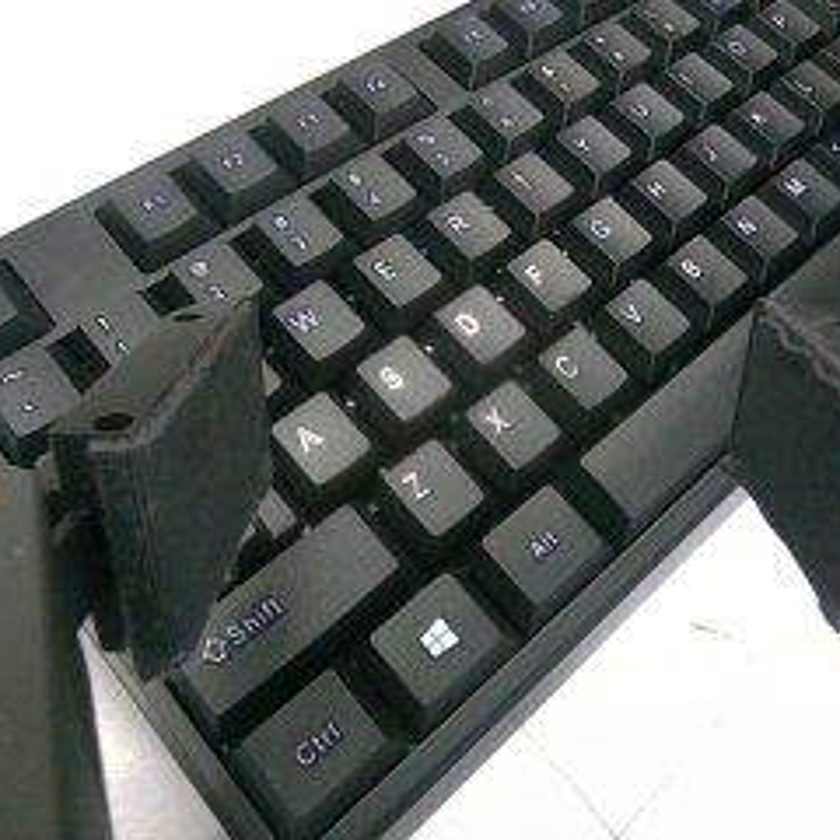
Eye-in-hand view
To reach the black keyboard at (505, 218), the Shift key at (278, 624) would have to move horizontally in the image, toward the right.
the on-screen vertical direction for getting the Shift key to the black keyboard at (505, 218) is up
